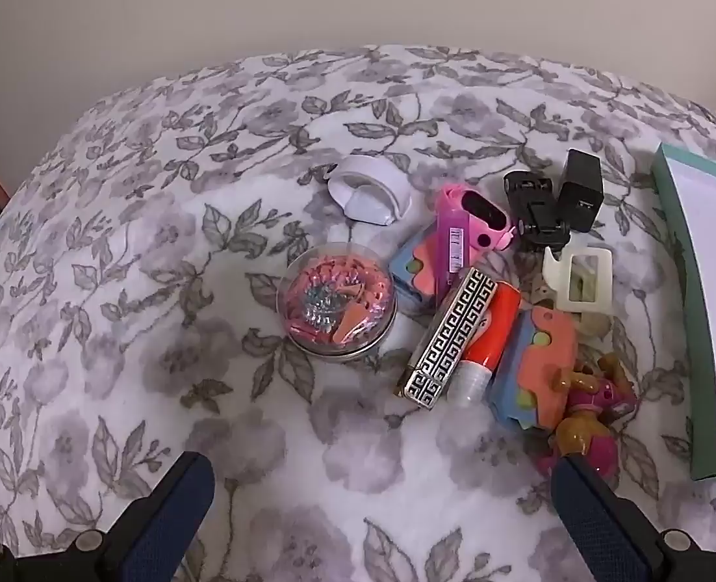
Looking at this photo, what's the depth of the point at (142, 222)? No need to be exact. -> 33 cm.
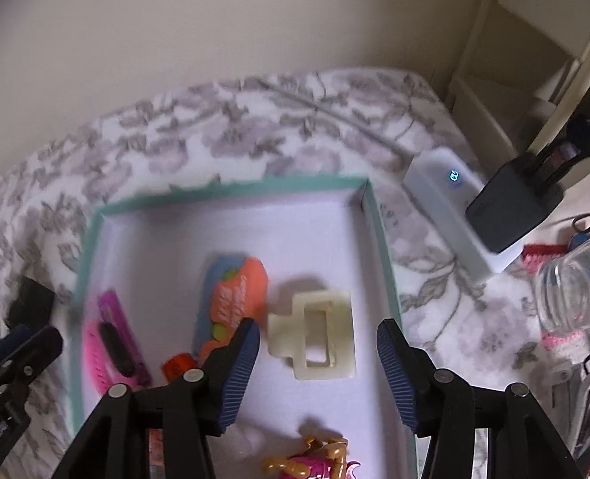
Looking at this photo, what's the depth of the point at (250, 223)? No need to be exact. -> 20 cm.
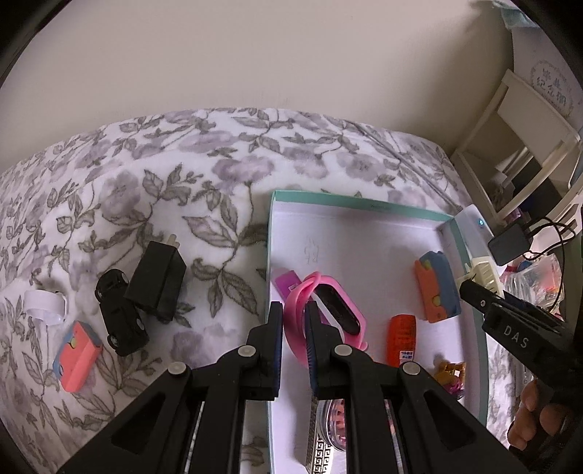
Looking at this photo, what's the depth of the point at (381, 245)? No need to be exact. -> 22 cm.
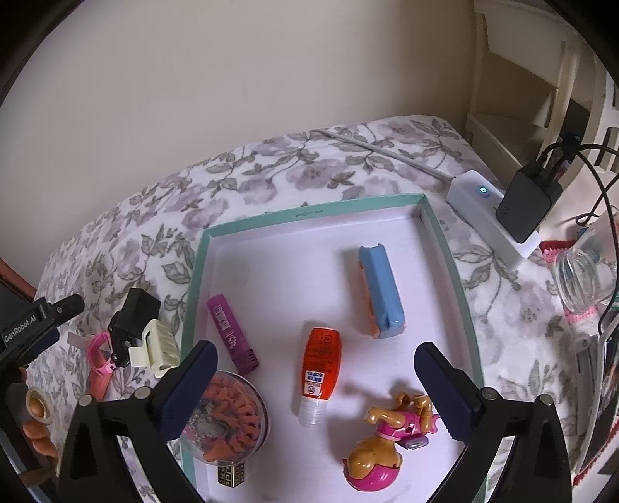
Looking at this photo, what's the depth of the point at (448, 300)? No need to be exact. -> 18 cm.
